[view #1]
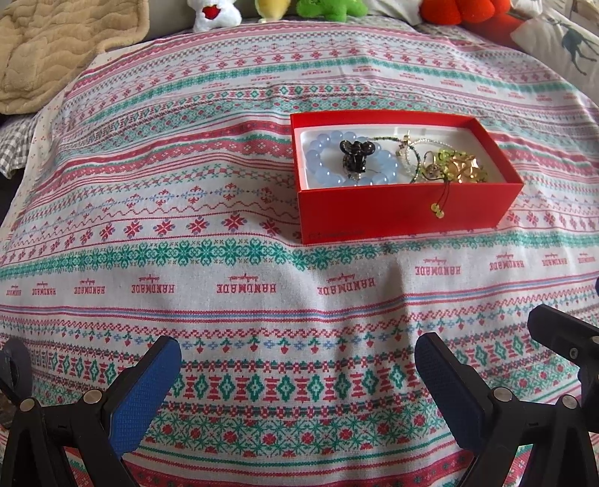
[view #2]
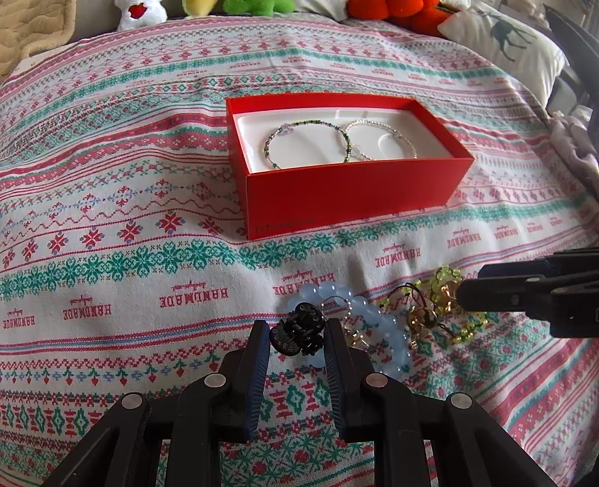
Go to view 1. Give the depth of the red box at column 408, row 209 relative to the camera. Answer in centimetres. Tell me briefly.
Approximately 18.1 cm.
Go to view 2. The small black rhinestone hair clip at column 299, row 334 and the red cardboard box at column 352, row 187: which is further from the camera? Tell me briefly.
The red cardboard box sits farther back.
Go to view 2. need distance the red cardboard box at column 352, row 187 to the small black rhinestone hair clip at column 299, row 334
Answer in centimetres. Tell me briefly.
I'd say 9.8 cm.
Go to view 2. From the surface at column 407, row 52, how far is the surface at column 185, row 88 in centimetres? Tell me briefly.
It's about 42.1 cm.
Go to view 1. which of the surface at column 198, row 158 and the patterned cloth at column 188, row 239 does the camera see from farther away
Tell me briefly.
Farther: the surface at column 198, row 158
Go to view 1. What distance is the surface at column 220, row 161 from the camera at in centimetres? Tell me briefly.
Roughly 23.5 cm from the viewpoint.
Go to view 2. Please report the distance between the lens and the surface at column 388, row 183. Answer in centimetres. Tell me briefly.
Roughly 17.7 cm.
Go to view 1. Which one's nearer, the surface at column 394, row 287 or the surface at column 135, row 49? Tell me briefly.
Pretty sure it's the surface at column 394, row 287.
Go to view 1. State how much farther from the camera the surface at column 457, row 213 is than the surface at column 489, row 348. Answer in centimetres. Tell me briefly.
Estimated 3.2 cm.
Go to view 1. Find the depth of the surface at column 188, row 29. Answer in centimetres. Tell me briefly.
I'd say 51.4 cm.
